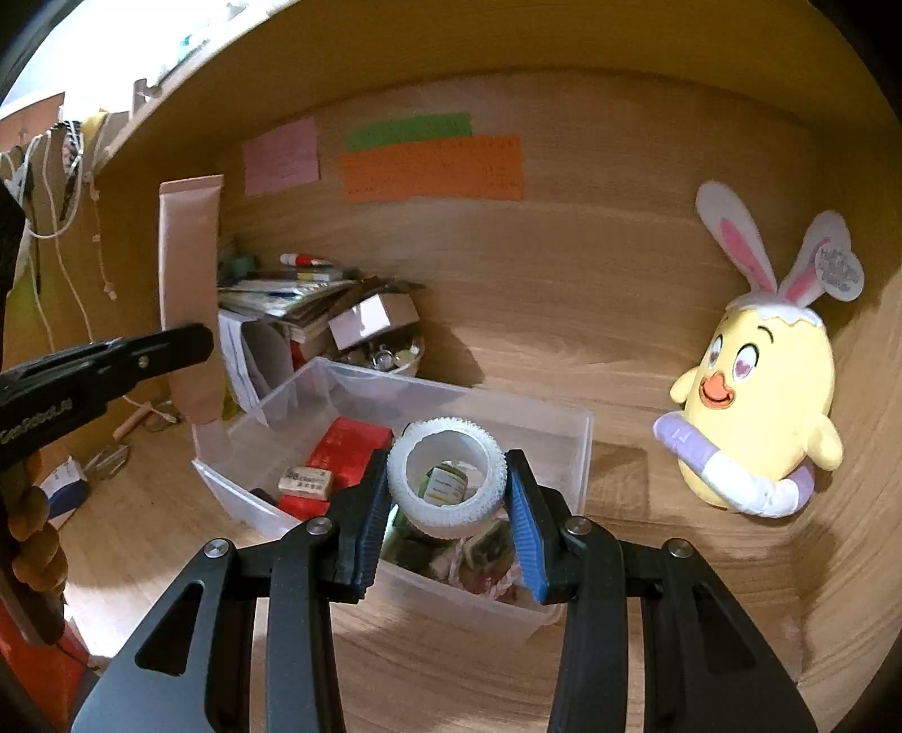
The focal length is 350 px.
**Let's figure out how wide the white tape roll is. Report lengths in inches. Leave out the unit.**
1.4

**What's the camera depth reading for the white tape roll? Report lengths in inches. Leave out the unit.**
4.5

